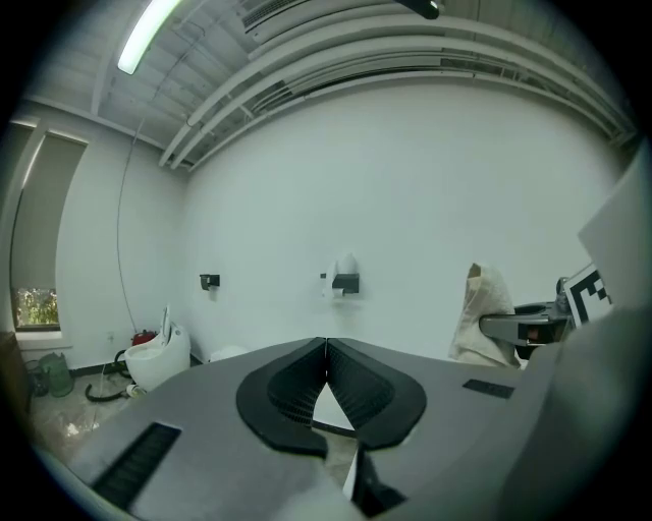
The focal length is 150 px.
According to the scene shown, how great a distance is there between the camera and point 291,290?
0.916 meters

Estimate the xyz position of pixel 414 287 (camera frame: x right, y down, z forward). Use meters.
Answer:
(0.422, 0.133, 0.687)

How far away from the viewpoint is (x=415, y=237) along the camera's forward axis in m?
0.701

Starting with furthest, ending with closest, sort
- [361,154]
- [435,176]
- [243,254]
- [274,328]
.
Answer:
[243,254] > [274,328] > [361,154] > [435,176]

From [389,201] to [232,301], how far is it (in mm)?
1318

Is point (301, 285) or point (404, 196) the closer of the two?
point (404, 196)

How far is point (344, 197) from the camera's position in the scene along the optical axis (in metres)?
0.840

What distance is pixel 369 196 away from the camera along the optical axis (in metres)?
0.792

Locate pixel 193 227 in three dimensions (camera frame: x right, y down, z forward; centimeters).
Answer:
(-158.7, -38.9, 145.9)

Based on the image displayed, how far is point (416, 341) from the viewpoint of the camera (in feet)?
2.152

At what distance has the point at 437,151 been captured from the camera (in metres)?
0.663

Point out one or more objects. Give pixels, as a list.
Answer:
- cloth (470, 332)

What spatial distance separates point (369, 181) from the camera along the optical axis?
0.796 metres

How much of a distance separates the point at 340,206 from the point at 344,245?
0.761ft

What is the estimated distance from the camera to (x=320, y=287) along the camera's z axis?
85.3 centimetres

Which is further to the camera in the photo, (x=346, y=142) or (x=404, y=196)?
(x=346, y=142)

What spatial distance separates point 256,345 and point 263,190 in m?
1.169

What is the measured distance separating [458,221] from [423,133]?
588mm
